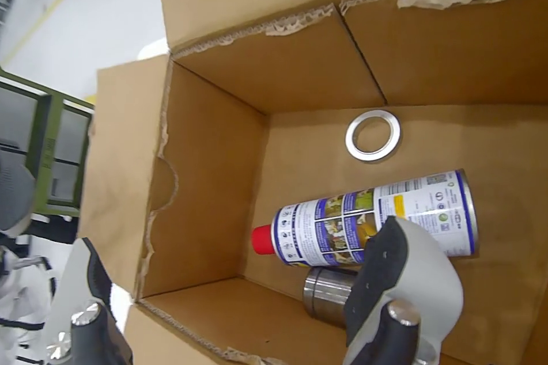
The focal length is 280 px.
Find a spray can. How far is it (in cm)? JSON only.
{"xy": [375, 218], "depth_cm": 21.5}
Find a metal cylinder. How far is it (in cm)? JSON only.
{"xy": [329, 292], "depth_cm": 25.3}
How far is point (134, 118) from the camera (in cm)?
25.6
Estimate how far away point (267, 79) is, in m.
0.247
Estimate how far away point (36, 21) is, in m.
3.067
